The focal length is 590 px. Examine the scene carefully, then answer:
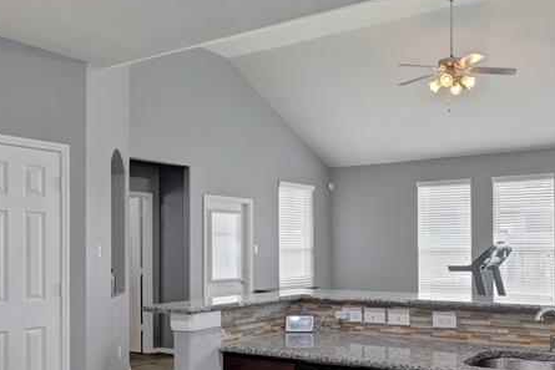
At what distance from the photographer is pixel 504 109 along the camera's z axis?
22.4 ft

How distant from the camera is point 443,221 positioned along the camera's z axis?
27.1ft

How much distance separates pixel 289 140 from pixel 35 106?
469 cm

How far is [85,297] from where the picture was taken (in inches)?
179

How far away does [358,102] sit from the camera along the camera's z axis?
7.59 meters

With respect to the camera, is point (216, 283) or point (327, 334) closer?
point (327, 334)

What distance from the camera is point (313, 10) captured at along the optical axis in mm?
3437

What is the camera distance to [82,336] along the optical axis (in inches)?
177

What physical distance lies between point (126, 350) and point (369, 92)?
13.4 feet

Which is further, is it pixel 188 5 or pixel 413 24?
pixel 413 24

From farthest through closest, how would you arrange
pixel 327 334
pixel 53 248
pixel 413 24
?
pixel 413 24, pixel 53 248, pixel 327 334

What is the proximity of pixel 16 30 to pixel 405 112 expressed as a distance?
4.72m

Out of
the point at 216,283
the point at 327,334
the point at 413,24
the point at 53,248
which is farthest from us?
the point at 216,283

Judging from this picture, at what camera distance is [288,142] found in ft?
28.3

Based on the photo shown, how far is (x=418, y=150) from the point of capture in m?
8.26

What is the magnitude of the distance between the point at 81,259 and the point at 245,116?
149 inches

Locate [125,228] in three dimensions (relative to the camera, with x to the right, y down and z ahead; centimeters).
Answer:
(-148, 47, 615)

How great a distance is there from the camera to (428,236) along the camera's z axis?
27.5ft

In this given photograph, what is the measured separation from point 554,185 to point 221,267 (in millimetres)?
4408

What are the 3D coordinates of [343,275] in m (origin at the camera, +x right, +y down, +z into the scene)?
(1.08, 1.47, 9.20)

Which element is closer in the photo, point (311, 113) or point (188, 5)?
point (188, 5)

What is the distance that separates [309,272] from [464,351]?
647cm

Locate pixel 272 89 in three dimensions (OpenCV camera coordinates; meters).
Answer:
(-0.01, -1.23, 8.01)
